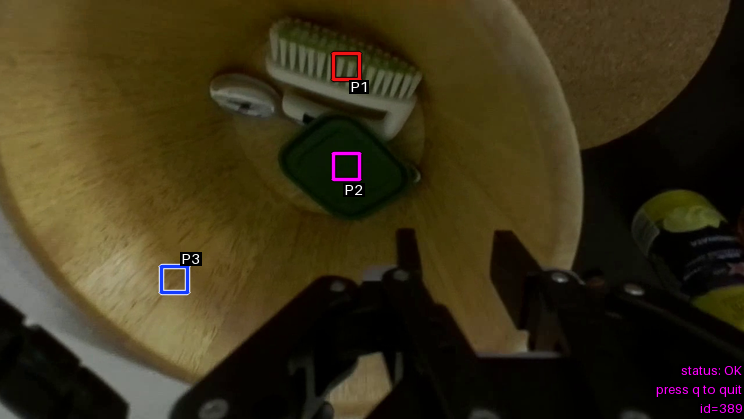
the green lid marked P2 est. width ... 3.5 inches
